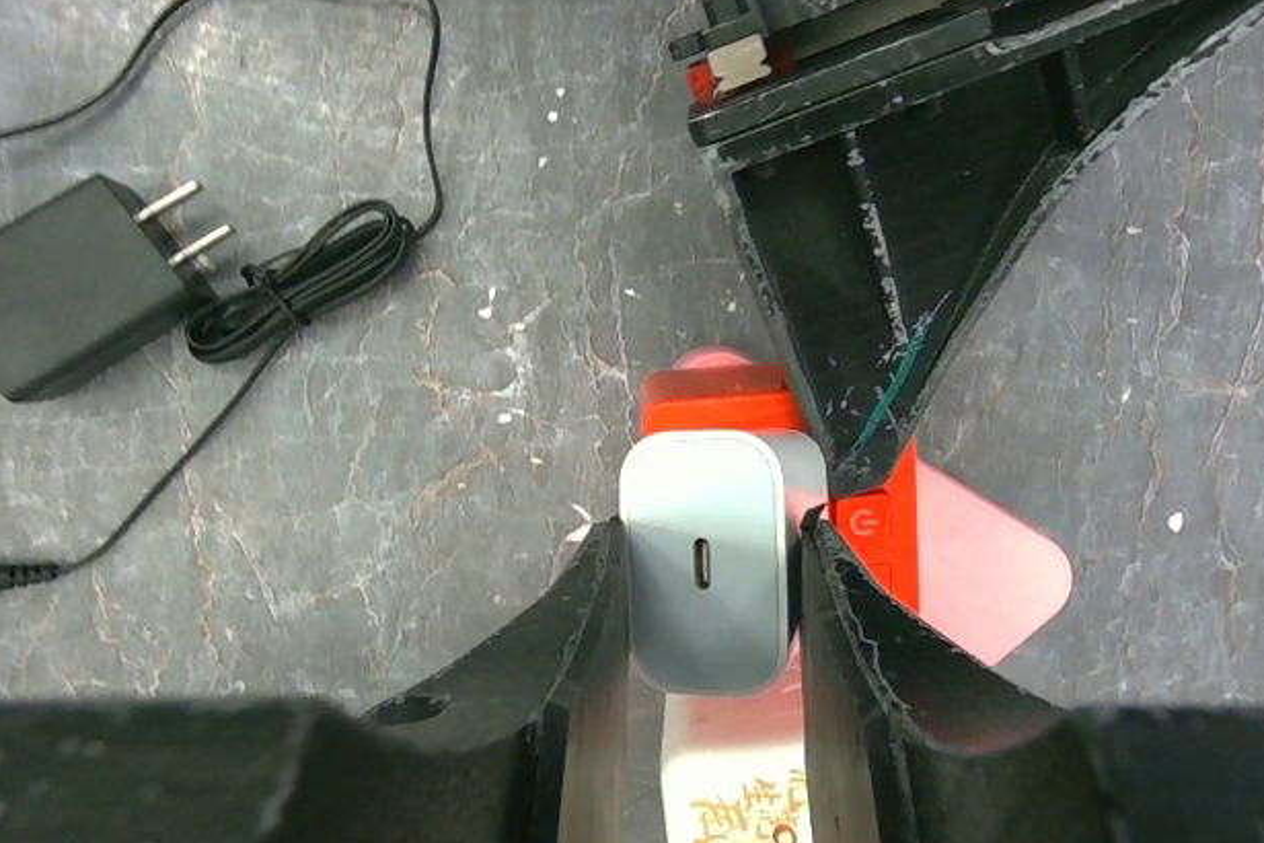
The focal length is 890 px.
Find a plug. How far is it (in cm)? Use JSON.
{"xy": [72, 282], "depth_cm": 20.8}
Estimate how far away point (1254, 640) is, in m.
0.355
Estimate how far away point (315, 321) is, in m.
0.247
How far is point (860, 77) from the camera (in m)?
0.137
